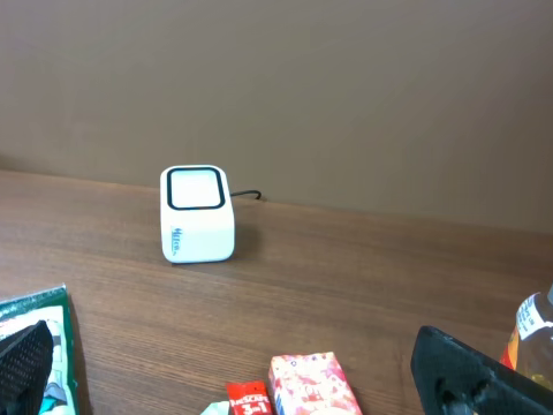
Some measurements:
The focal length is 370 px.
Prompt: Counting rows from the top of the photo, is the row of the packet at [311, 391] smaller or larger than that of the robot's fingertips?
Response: The row number is larger for the packet at [311, 391].

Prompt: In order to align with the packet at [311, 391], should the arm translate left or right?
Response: Right, that's it.

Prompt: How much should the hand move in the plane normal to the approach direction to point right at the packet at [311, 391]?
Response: The gripper should go 57 mm right and 163 mm down.

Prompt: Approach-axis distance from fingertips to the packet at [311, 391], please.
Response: Roughly 119 mm ahead of the tips.

